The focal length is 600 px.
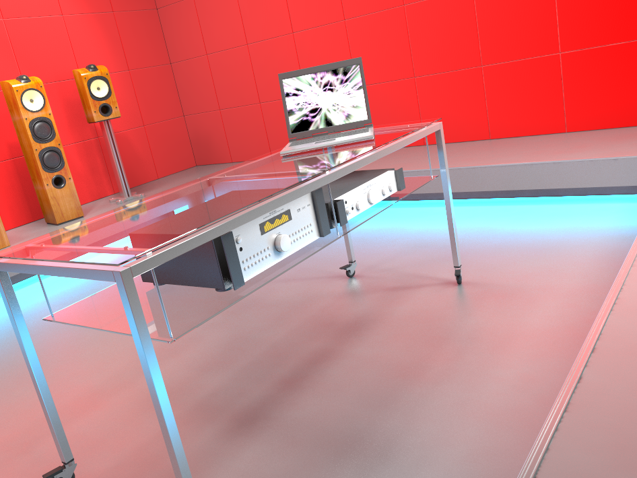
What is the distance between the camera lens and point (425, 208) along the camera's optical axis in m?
3.73

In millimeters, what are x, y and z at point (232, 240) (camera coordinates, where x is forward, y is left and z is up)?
(1461, 211, -2)

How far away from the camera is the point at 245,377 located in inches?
82.0

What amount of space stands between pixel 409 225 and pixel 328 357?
4.94 ft

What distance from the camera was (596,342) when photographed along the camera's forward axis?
1.39m

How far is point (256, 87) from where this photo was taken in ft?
17.0

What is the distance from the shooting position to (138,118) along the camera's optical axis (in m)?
5.38

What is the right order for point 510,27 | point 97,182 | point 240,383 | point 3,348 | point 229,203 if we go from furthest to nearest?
point 97,182 > point 510,27 > point 3,348 > point 240,383 > point 229,203

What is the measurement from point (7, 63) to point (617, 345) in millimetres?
4565

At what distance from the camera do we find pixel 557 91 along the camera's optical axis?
12.5 ft

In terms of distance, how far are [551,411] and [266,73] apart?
4350 millimetres

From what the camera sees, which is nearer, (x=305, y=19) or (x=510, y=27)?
(x=510, y=27)

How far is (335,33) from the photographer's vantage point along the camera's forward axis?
4558mm

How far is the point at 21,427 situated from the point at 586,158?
2.83 m

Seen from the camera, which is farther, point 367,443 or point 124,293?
point 367,443

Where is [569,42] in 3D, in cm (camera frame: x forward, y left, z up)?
(367, -154, 121)

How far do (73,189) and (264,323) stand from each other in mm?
2471

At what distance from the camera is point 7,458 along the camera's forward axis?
187 centimetres

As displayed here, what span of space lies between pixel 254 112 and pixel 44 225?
1.99 meters

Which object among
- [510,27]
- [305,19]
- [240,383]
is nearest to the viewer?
[240,383]

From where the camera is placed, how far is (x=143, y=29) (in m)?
5.40

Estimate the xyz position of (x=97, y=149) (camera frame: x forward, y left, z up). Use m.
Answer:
(5.04, 1.88, 0.76)

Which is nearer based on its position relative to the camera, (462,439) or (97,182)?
(462,439)
